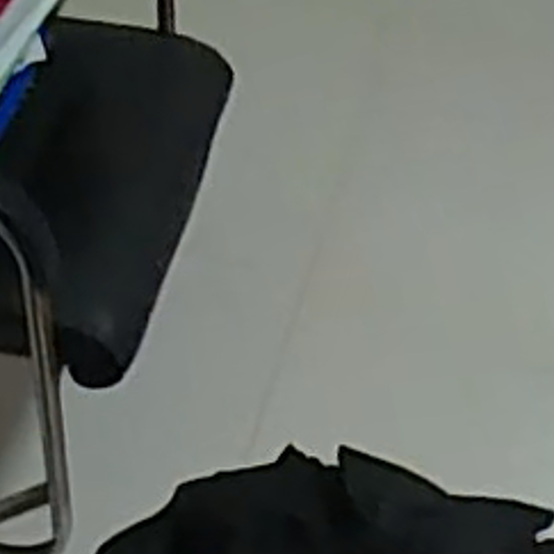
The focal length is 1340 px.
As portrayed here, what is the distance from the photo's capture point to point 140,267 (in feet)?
4.172

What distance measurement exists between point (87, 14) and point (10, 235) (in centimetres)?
49.3

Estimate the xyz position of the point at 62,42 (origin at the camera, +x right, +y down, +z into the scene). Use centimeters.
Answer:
(-26.0, -28.4, 161.9)

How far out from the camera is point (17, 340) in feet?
4.373

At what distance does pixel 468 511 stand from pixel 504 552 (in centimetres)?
4.4

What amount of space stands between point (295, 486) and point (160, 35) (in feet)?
2.373

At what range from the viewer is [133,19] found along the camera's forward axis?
5.156 feet

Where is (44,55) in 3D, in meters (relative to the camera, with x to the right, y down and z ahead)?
(-0.254, -0.242, 1.460)

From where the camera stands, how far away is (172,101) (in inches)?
63.27

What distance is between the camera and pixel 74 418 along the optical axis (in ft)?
4.766

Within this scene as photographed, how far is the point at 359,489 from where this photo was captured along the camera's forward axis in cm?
100.5

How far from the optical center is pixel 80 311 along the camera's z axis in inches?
50.29

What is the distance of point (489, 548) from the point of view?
96.0 cm

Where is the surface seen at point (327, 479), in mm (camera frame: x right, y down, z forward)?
(38, 155, 1025)

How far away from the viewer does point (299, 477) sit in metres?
1.033
